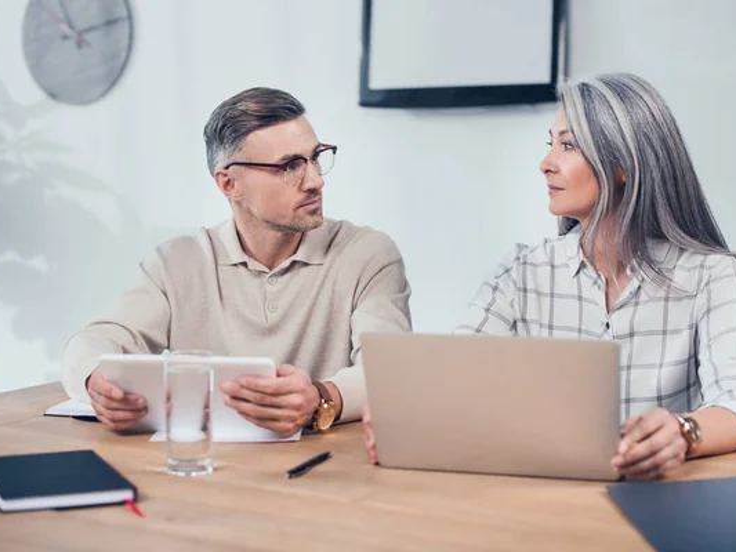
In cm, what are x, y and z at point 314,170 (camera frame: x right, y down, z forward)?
(-12, -24, 200)

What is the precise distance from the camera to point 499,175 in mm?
2512

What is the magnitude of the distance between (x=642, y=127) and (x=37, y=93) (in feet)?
8.02

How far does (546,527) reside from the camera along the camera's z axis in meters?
0.97

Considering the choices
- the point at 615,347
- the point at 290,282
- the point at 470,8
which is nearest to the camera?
the point at 615,347

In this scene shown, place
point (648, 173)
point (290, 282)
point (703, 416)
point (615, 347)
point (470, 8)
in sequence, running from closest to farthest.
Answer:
point (615, 347) → point (703, 416) → point (648, 173) → point (290, 282) → point (470, 8)

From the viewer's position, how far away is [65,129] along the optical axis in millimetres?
3239

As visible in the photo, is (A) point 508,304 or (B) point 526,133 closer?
(A) point 508,304

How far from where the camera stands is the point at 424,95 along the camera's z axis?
2540mm

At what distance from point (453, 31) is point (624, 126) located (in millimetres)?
1001

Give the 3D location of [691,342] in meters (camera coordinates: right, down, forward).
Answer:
(0.60, 0.12, 1.61)

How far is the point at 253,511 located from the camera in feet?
3.36

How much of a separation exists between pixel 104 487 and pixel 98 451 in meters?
0.26

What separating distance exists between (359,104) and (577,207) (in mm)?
1146

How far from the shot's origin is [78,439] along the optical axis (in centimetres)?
137

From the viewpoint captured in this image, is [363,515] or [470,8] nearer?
[363,515]

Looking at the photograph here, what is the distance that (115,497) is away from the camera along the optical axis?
105 cm

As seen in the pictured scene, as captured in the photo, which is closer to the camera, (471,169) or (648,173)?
(648,173)

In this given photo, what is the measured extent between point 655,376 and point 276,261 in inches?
34.3

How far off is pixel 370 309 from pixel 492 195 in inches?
31.5

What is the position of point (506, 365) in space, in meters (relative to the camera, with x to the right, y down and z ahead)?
(0.17, 0.11, 1.06)

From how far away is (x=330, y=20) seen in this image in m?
2.72

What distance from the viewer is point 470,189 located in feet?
8.37
